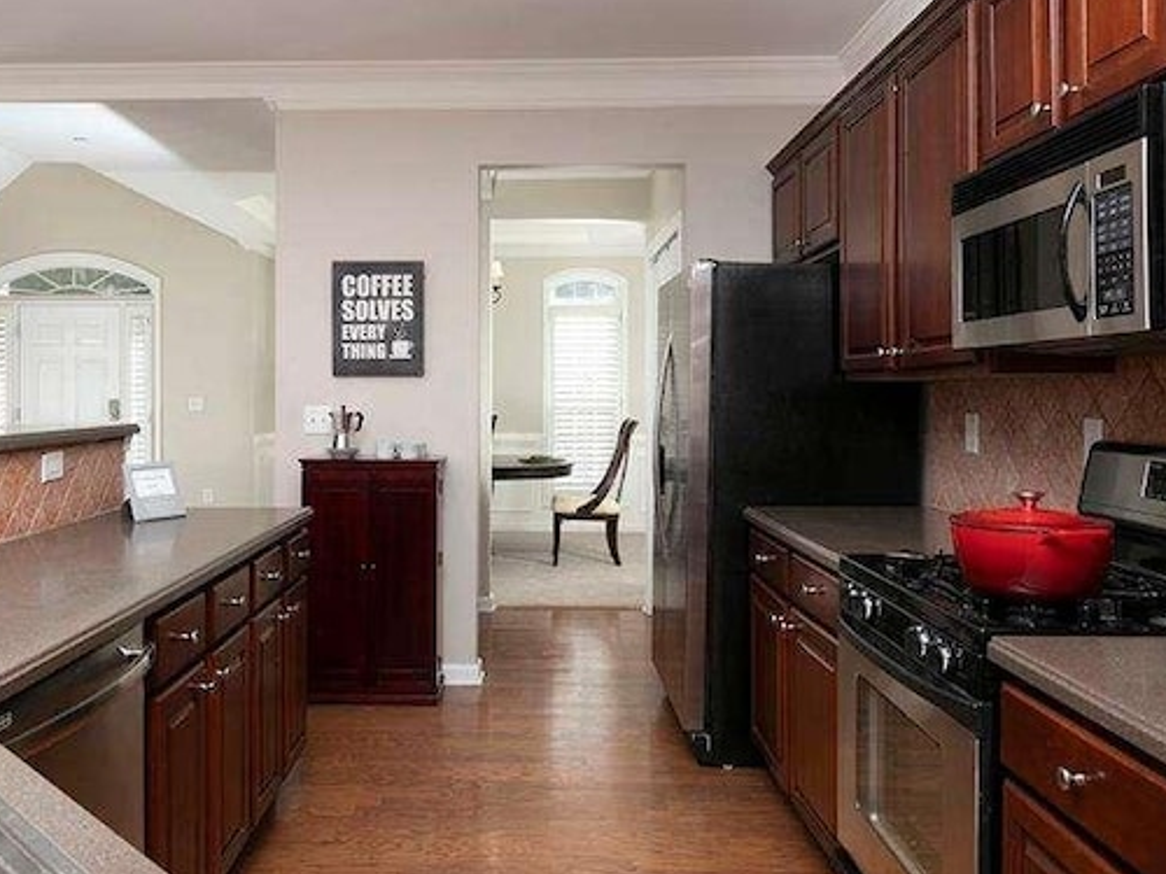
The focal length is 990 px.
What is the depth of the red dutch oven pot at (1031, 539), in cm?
176.5
